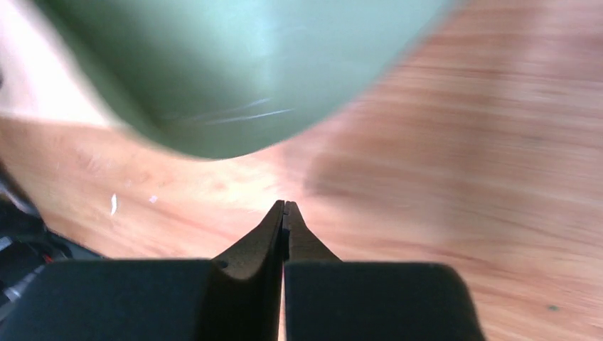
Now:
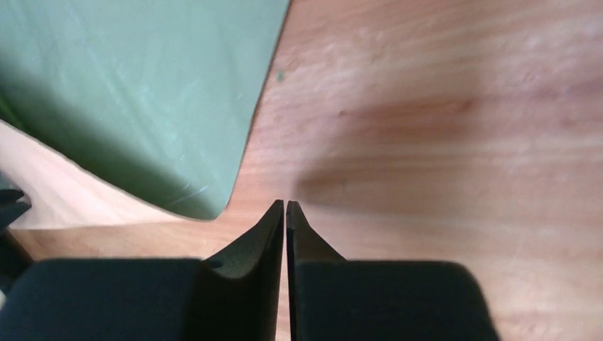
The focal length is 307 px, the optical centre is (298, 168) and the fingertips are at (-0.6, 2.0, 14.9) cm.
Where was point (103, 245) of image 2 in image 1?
[99, 152]
